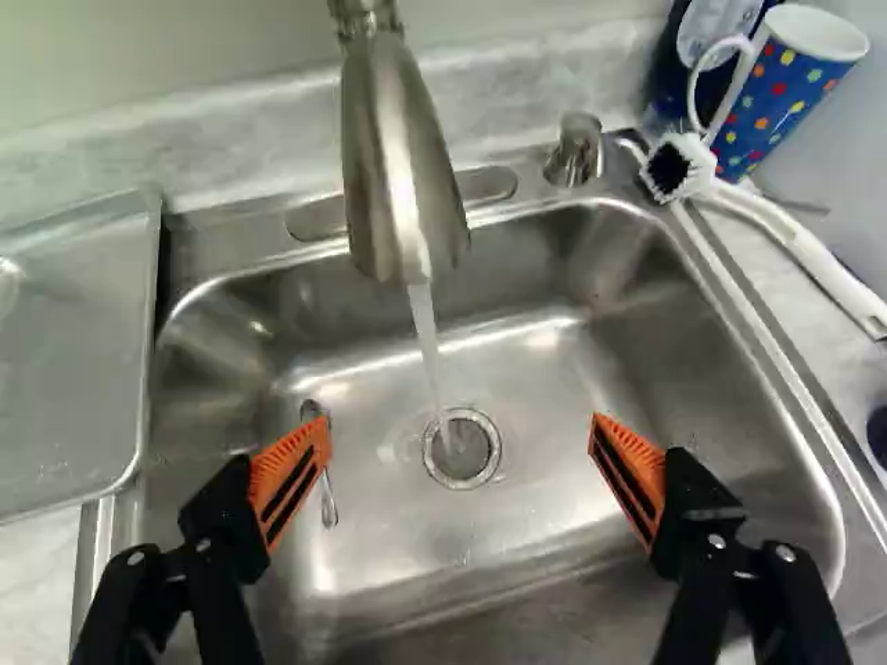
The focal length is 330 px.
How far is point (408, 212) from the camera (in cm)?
11.9
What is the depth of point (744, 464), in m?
0.319
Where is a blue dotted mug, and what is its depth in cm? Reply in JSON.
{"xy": [801, 51], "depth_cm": 25.0}
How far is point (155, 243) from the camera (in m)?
0.329
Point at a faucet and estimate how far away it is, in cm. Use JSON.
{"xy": [405, 214], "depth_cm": 11.9}
